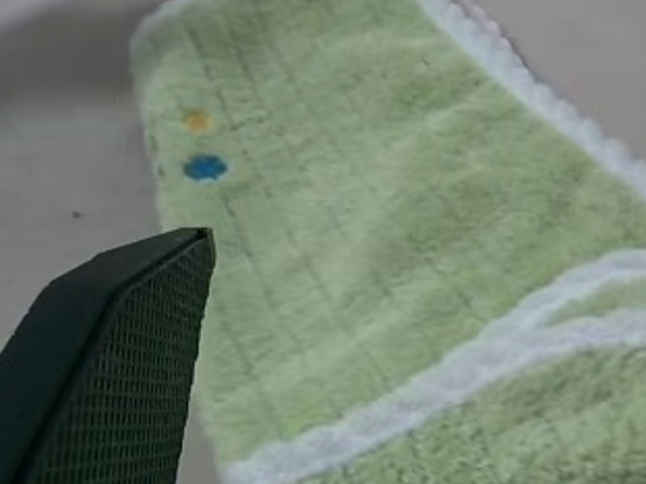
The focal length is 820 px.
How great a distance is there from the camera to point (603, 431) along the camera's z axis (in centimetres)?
14.8

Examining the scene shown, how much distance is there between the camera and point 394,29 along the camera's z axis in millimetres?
270

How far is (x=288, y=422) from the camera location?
18.2 centimetres

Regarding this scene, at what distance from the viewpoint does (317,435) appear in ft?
0.578

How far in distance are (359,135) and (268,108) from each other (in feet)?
0.123

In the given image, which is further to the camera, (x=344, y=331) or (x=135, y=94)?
(x=135, y=94)

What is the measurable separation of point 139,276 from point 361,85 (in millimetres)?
183

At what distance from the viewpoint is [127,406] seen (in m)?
0.077

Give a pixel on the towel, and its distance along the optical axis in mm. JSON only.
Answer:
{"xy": [433, 317], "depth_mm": 188}

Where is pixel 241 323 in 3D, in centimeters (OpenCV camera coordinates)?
(-2.0, 2.0, 20.9)

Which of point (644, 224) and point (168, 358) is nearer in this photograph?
point (168, 358)

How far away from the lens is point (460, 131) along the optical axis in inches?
8.97

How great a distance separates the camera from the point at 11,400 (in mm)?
66

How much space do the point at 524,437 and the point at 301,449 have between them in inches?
1.84

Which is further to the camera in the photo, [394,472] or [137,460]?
[394,472]

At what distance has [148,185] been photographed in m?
0.276

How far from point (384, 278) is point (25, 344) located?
0.448 ft

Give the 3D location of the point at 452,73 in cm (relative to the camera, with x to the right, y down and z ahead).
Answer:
(4.0, -5.2, 24.7)
